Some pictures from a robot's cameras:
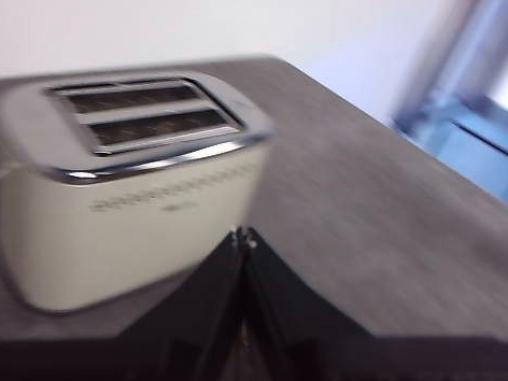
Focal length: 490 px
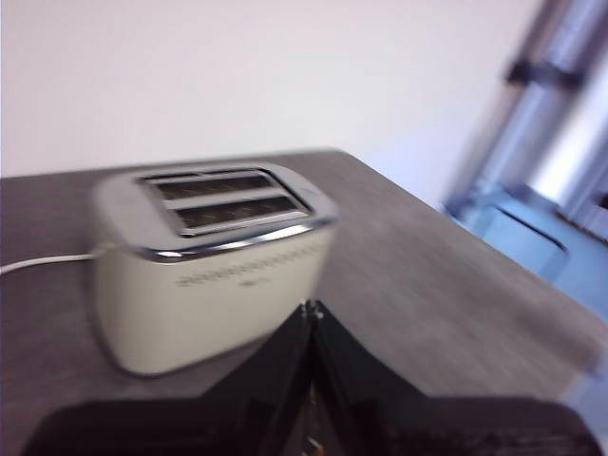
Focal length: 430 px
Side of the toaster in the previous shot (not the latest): left.
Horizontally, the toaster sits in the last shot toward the left.
